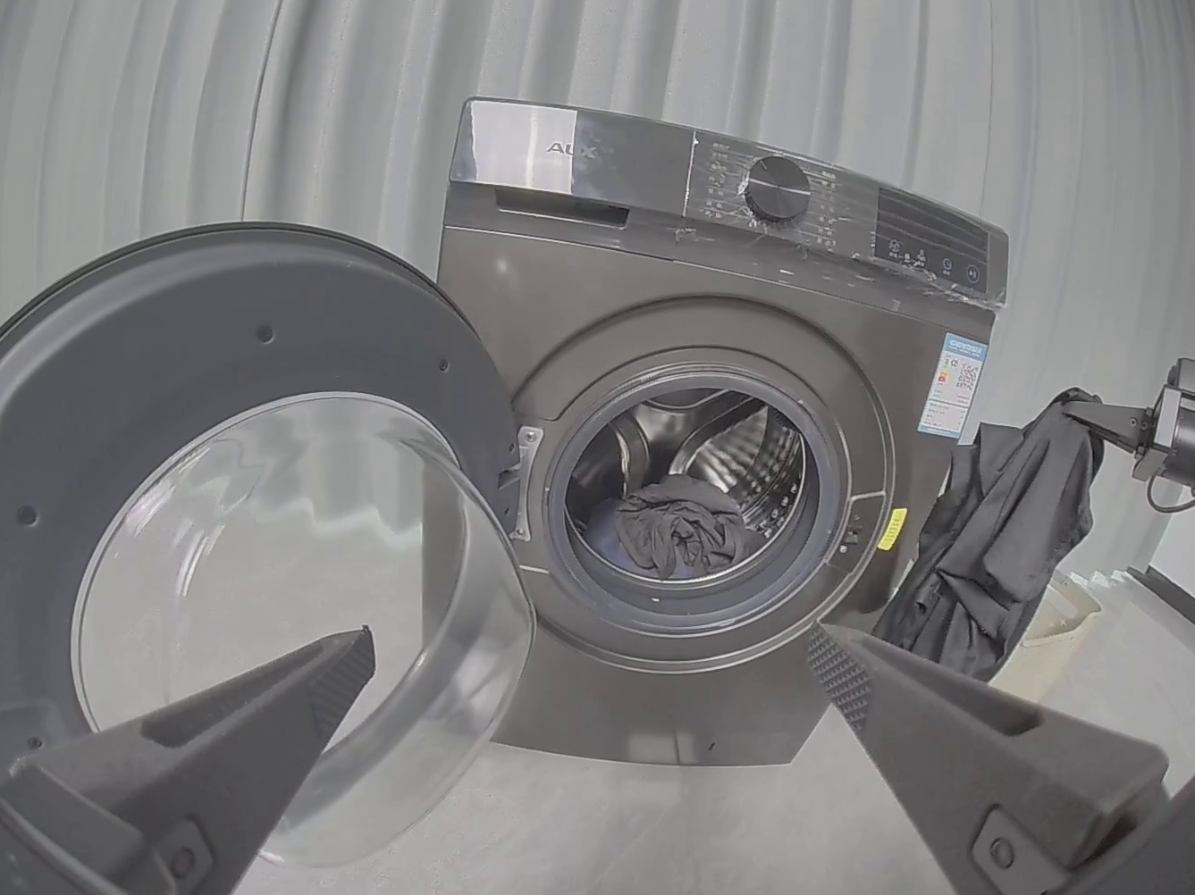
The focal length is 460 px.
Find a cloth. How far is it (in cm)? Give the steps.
Pixel: (680, 522)
Edges: (623, 549), (738, 505)
Size in pixels = √((738 − 623)² + (549 − 505)²) = 123 px
Actual size ≈ 17.8 cm
Depth = focal length × actual size / size in pixels = 460 × 17.8 / 123 = 66.6 cm
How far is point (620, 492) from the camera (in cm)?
78.5
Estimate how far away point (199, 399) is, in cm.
17.0
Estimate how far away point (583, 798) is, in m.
0.550
